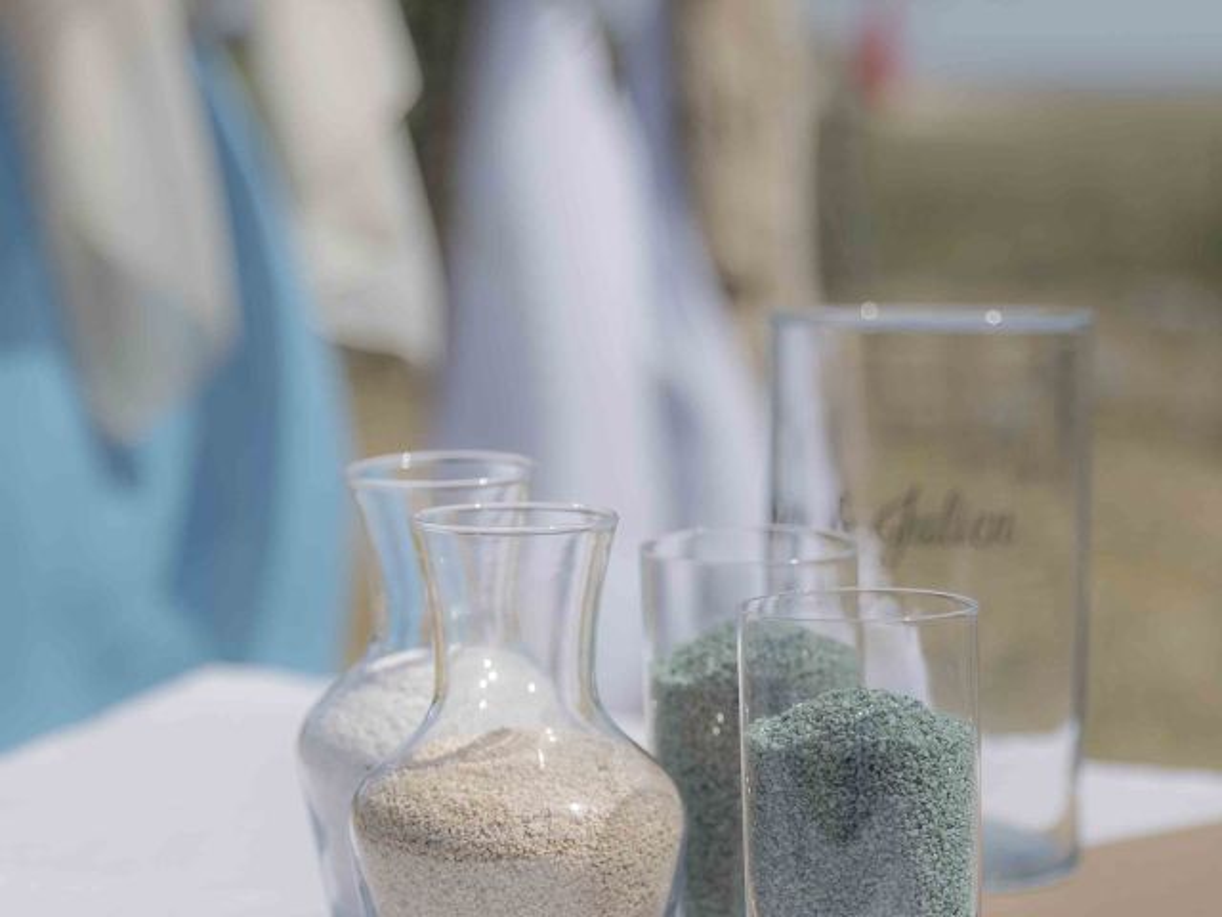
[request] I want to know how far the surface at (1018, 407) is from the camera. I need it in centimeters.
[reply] 90.8 cm
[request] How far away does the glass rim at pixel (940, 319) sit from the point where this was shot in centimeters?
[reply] 90.3 cm
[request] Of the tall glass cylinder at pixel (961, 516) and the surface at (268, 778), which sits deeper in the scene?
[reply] The surface at (268, 778)
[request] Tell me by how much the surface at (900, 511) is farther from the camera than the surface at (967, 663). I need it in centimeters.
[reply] 15.0 cm
